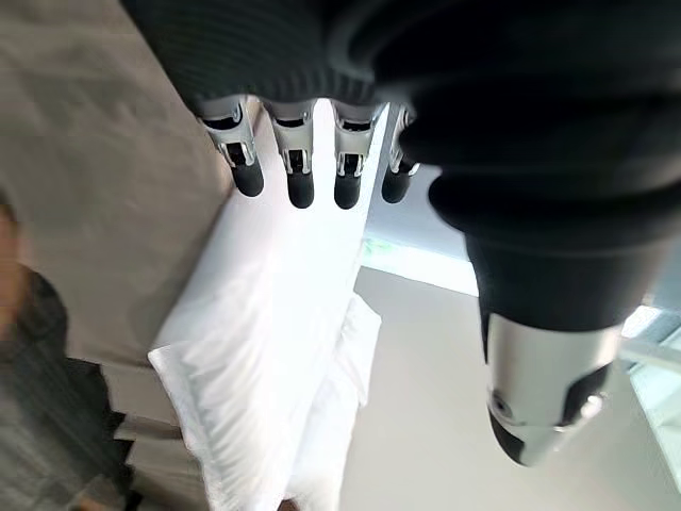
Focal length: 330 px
Does the spot at <408, 493> appear closer to the camera than the spot at <38, 137> in this picture? Answer yes or no. no
What depth does the camera see the spot at <12, 481> at, in mm? The spot at <12, 481> sits about 787 mm away.
Quick one: the spot at <285, 264> or the spot at <391, 448>, which is farther out from the camera? The spot at <391, 448> is the more distant one.
If you stretched a string from the spot at <408, 493> straight to the spot at <285, 264>, how long would it be, in mm? Roughly 996 mm in a straight line.
